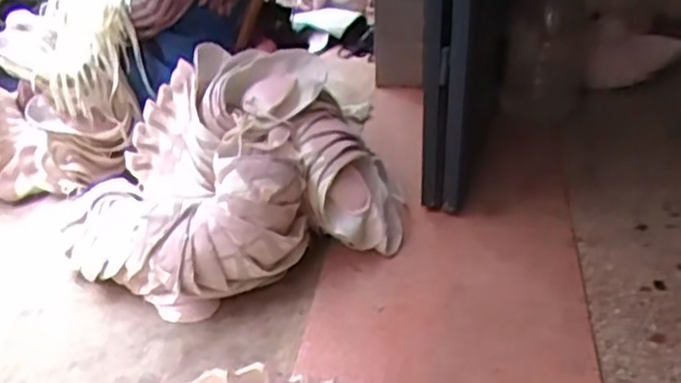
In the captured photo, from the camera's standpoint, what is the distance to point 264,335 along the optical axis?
1.327 m

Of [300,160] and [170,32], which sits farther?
[170,32]

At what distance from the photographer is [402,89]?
2.237 m

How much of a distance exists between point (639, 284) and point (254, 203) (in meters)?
0.770

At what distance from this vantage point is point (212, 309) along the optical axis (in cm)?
134.7

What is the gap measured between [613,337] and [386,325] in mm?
404

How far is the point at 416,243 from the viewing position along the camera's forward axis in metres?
1.472

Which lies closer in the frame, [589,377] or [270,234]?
[589,377]

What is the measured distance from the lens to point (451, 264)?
1368 millimetres

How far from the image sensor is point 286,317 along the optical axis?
4.423 feet

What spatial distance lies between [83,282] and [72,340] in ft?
0.561

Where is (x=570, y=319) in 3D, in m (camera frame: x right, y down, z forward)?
(0.425, 0.236, 1.284)

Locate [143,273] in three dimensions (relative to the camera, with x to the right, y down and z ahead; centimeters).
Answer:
(-37.2, 15.5, 131.4)

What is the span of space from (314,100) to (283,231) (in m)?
0.311

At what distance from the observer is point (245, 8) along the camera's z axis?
1.619m

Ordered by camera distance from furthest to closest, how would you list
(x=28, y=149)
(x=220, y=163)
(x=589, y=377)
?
(x=28, y=149)
(x=220, y=163)
(x=589, y=377)

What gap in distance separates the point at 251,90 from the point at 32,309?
0.614m

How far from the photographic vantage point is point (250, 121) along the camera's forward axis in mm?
1403

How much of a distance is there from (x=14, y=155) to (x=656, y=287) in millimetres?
1512

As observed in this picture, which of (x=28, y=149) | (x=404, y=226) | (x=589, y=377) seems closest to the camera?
(x=589, y=377)

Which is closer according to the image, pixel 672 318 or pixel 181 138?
pixel 672 318

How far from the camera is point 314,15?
281.7cm

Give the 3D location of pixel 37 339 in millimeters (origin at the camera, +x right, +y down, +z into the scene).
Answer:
(-569, 279, 1304)
